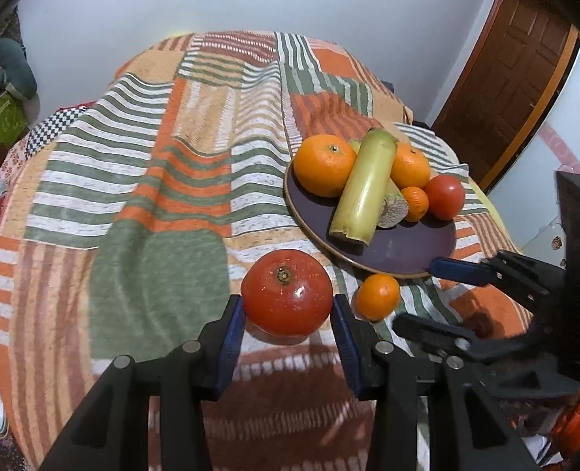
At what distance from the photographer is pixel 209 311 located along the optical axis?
0.468 ft

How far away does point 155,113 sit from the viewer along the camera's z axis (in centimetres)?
26.4

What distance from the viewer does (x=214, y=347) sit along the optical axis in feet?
0.26

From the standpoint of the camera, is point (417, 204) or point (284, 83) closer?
point (417, 204)

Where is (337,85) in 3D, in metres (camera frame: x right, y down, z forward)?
(0.093, -0.295, 0.407)

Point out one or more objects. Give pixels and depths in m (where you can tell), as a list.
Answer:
- brown door [517,83]
- striped patchwork blanket [150,182]: 0.178 m

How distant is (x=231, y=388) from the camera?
0.12 metres

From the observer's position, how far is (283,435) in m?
0.10

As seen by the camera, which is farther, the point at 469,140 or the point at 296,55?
the point at 469,140

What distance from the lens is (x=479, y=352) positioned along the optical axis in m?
0.08

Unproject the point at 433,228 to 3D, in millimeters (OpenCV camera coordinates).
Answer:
(157, -8, 233)

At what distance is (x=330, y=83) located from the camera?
1.356 ft

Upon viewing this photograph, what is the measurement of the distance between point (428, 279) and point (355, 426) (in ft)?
0.49

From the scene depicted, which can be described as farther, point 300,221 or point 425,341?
point 300,221

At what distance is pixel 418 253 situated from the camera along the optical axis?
0.683ft

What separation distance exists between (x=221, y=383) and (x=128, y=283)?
106mm

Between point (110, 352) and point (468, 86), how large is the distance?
7.886 feet

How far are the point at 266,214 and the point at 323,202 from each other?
0.193 feet
